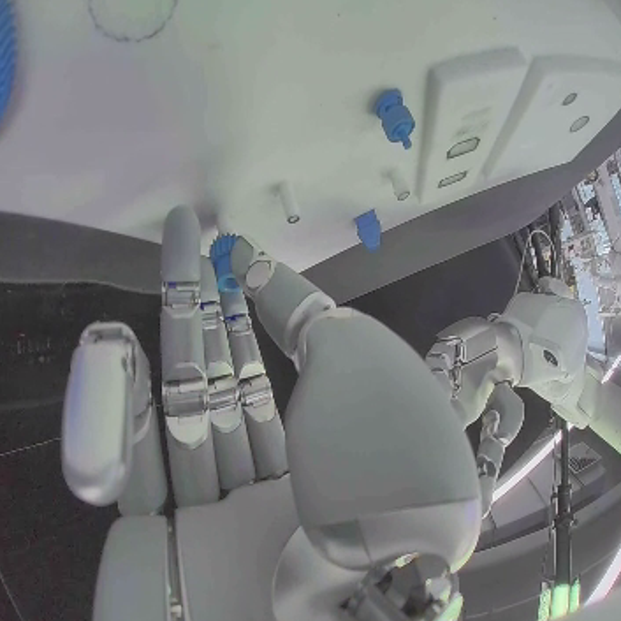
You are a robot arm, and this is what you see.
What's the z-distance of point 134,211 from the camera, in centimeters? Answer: 9.5 cm.
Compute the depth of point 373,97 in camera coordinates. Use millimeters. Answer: 90 mm.
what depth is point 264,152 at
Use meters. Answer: 0.102 m.
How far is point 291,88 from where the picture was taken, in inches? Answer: 3.0 in.
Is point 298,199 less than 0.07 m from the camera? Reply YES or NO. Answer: NO.
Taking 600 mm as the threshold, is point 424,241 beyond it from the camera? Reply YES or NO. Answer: NO.
